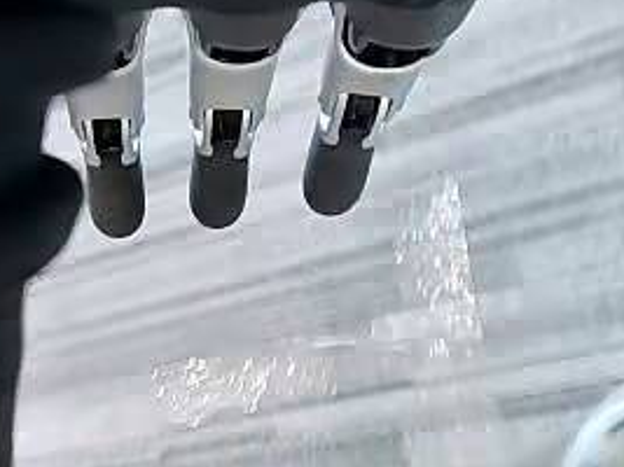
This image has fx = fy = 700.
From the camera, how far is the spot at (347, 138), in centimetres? 16.5 centimetres, roughly.
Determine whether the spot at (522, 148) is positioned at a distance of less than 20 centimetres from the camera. Nope
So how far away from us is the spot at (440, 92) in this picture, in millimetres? Depth: 612 millimetres.
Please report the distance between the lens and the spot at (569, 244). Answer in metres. The depth is 0.559 metres.
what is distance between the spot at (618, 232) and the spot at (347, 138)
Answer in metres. About 0.439 metres.
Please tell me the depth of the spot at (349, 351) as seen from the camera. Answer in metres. Estimated at 0.582 metres.
